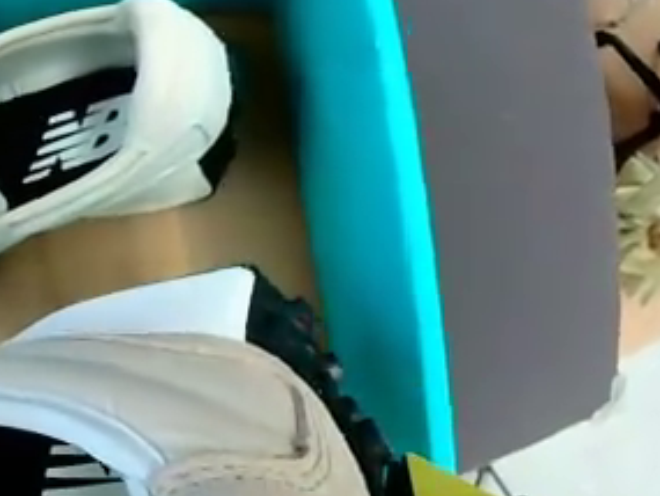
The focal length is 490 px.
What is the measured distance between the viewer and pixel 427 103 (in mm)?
282

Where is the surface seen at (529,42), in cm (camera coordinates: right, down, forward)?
(13.3, -14.2, 29.4)

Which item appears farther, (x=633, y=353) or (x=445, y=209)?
(x=633, y=353)

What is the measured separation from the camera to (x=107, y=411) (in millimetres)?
66

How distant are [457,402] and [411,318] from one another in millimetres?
197

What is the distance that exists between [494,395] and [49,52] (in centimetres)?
33.6

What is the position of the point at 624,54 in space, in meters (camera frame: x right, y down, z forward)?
(0.804, -0.551, 1.109)

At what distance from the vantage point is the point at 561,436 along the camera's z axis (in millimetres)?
1321

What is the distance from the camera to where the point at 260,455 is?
70mm

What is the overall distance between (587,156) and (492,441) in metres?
0.222

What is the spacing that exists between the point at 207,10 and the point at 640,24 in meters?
1.574

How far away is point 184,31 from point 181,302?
84 millimetres

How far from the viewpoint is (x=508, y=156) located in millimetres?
301

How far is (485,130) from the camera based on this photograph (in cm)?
29.4

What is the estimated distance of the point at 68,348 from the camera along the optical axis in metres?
0.078

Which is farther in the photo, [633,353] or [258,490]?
[633,353]

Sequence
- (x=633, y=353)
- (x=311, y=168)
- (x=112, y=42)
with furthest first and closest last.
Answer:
(x=633, y=353), (x=311, y=168), (x=112, y=42)

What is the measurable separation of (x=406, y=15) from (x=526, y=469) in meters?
1.427

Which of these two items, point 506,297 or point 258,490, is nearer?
point 258,490

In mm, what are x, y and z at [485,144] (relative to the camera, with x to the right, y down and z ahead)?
(97, -66, 295)

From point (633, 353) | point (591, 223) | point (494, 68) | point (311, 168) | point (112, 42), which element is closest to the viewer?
point (112, 42)

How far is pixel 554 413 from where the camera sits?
34.2 centimetres

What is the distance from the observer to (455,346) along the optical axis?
1.011ft
